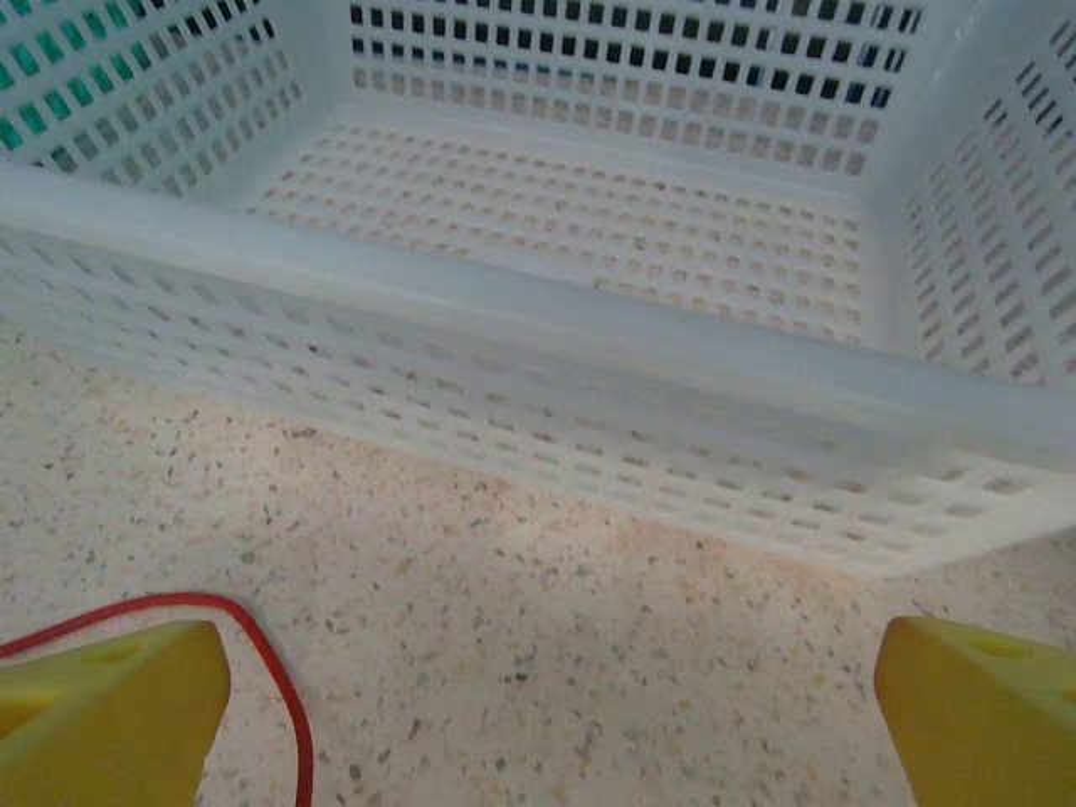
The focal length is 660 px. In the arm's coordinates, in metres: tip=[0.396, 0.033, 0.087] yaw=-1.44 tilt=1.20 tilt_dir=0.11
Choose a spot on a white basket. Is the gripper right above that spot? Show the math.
White basket: pixel (505, 305)
Where the gripper would land: (531, 786)
Gap right in the picture ≈ -0.008 m
Gap up in the picture ≈ 0.038 m
Picture right, in the arm's axes = (cos(yaw), sin(yaw)) = (cos(-1.44), sin(-1.44)) = (0.130, -0.991)
Picture up, in the arm's axes = (-sin(yaw), cos(yaw)) = (0.991, 0.130)
Move = gap right · picture right + gap up · picture up = -0.008 · (0.130, -0.991) + 0.038 · (0.991, 0.130) = (0.037, 0.013) m
Target = tip + move = (0.396, 0.033) + (0.037, 0.013) = (0.433, 0.046) m
Distance to move = √(0.037² + 0.013²) = 0.039 m
Lined up (within 0.02 m)? 0.039 ≥ 0.02, so no
